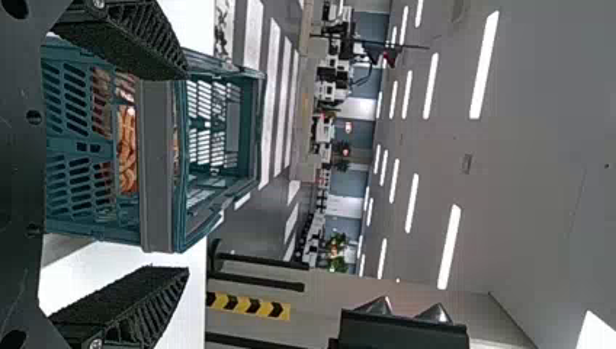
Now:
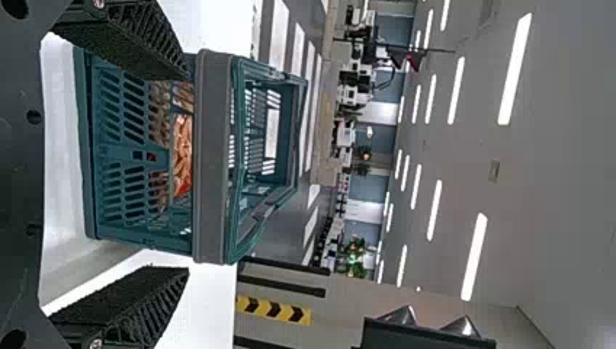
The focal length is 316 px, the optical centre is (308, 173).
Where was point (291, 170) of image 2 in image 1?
[253, 164]
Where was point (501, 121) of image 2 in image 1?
[472, 115]
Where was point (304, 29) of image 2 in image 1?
[279, 25]
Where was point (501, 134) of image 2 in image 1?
[474, 128]
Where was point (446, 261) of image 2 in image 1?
[424, 252]
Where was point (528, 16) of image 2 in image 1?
[495, 14]
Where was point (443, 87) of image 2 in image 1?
[419, 83]
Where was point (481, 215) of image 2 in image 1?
[455, 207]
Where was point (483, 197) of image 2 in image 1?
[457, 188]
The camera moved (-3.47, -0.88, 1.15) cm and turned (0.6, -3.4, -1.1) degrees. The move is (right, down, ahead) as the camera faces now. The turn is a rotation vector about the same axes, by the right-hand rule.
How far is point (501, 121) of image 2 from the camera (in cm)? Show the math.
Same point in image 1: (472, 115)
Lens distortion: small
Without the rotation = (472, 115) rotated by (-0.6, 3.4, 1.1) degrees = (497, 120)
Parallax in x = 497 - 501 = -4 px, too small to triangulate
Estimated depth ≈ 386.0 cm
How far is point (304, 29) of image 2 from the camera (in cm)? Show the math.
Same point in image 1: (279, 25)
Lens distortion: small
Without the rotation = (279, 25) rotated by (-0.6, 3.4, 1.1) degrees = (301, 29)
Parallax in x = 301 - 304 = -3 px, too small to triangulate
Estimated depth ≈ 438.2 cm
